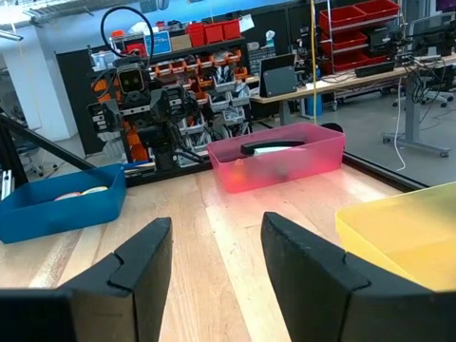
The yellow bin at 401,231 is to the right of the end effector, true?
Yes
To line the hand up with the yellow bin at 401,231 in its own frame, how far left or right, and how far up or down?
Shift 0.236 m right and 0.131 m down.
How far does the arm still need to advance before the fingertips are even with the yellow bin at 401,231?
0.210 m more.
